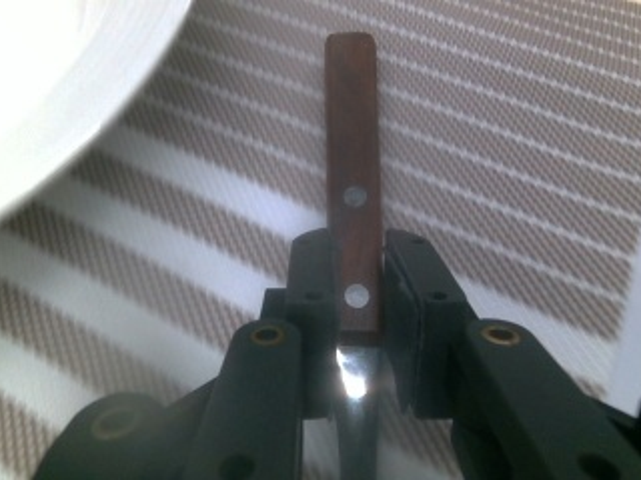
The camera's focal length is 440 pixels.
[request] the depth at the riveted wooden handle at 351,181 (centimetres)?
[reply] 9.8
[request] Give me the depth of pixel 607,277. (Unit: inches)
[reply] 4.4
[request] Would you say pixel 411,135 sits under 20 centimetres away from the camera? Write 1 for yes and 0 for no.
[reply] 1
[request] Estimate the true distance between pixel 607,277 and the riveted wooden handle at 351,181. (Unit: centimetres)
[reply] 7.2
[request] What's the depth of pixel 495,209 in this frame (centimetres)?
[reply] 12.1
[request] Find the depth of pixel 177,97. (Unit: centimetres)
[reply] 13.9
